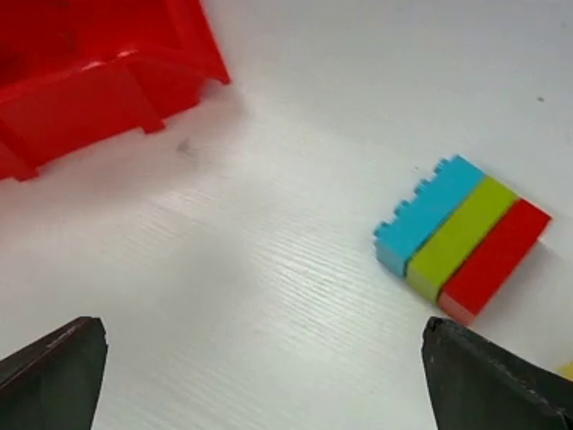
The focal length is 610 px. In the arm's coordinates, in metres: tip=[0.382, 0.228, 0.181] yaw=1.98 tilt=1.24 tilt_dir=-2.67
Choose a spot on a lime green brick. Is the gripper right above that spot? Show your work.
Lime green brick: at (469, 224)
Going straight down, the gripper lands at: (323, 412)
Gap right in the image ~ 0.078 m
Gap up in the image ~ 0.085 m
Image right, in the arm's axes = (cos(yaw), sin(yaw)) = (cos(1.98), sin(1.98)) = (-0.398, 0.917)
Image up, in the arm's axes = (-sin(yaw), cos(yaw)) = (-0.917, -0.398)
Move = gap right * image right + gap up * image up = 0.078 * (-0.398, 0.917) + 0.085 * (-0.917, -0.398) = (-0.109, 0.038) m
Target = tip + move = (0.382, 0.228) + (-0.109, 0.038) = (0.273, 0.266) m
Length of the move = sqrt((-0.109)**2 + 0.038**2) = 0.115 m
Lined up (within 0.02 m)? 0.115 >= 0.02, so no
